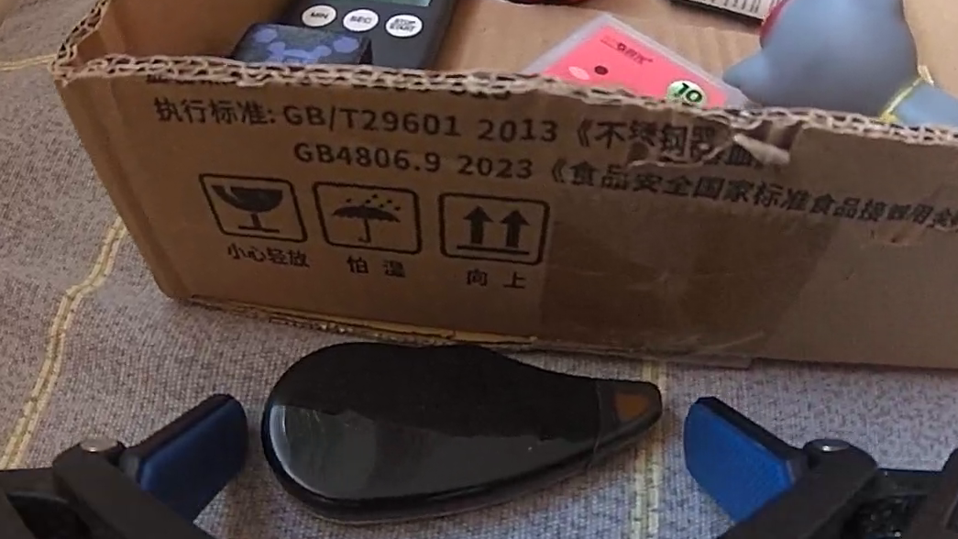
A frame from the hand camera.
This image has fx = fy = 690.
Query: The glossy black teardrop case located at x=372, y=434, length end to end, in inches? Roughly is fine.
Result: 3 inches.
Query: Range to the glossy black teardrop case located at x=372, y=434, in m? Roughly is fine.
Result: 0.14 meters.
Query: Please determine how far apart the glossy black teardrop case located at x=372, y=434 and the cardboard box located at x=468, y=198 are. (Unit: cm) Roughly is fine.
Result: 5 centimeters.
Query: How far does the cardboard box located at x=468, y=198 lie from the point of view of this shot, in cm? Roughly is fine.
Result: 12 centimeters.
